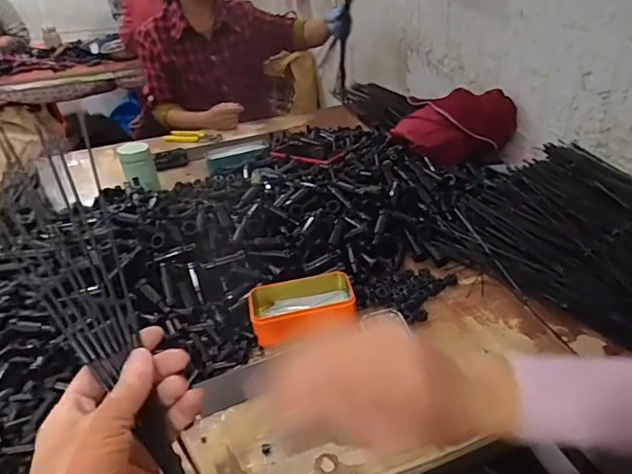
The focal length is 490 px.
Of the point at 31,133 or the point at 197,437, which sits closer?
the point at 197,437

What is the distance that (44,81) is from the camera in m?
2.090

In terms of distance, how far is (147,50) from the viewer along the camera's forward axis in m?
1.363

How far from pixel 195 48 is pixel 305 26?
308 millimetres

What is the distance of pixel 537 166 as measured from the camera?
2.607ft

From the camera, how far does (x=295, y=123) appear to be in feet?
4.378

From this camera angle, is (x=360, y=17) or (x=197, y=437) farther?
(x=360, y=17)

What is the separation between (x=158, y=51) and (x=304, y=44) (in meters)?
0.395

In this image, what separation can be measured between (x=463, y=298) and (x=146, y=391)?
0.502 m

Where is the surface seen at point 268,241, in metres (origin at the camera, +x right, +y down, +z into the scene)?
(-0.074, 0.007, 0.793)

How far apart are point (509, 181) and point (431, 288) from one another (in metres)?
0.248

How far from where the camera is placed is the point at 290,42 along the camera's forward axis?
1.413 metres

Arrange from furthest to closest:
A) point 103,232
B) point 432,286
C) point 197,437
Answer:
point 103,232 → point 432,286 → point 197,437

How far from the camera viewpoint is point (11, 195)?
1077mm

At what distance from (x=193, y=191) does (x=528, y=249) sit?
64.3cm

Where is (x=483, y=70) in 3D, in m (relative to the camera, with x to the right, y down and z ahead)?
(0.357, -0.354, 1.021)

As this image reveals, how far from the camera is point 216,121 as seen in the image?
1.362m

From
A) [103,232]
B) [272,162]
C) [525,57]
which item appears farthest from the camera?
[272,162]

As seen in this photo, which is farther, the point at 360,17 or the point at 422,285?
the point at 360,17

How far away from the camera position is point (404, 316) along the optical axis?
2.190ft

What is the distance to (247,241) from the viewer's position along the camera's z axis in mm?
784

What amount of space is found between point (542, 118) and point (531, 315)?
44.3 cm

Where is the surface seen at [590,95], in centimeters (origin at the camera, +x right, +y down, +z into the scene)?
(44.9, -23.1, 76.9)
